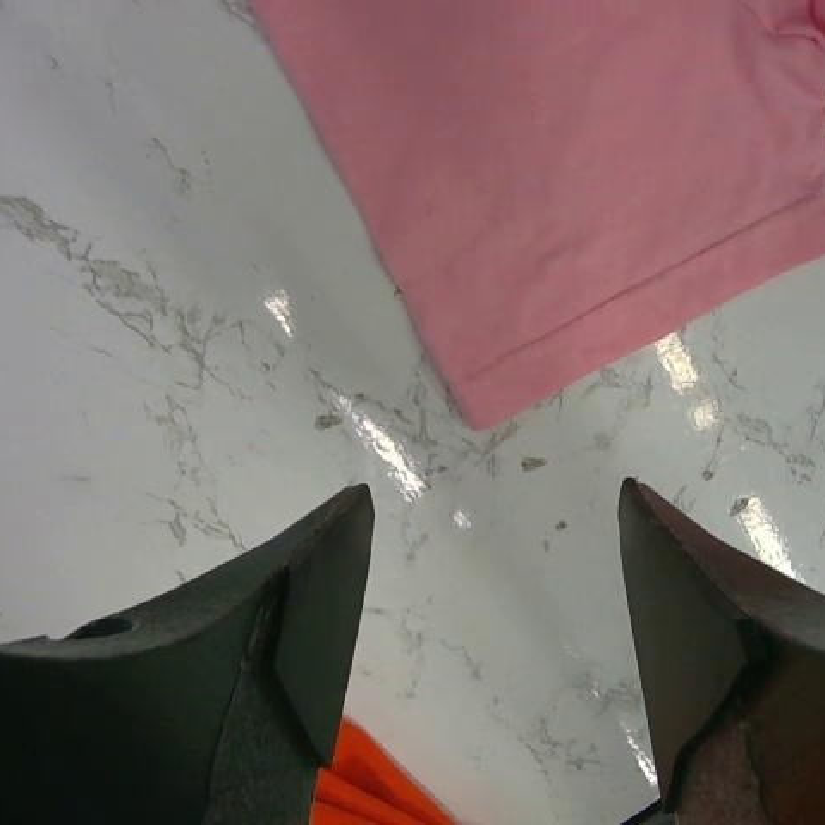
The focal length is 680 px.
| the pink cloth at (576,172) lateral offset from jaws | 1.2 in right. |
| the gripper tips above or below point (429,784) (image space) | Above. |
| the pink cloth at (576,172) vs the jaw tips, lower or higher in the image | Higher. |
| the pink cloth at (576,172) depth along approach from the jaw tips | 5.8 in. |
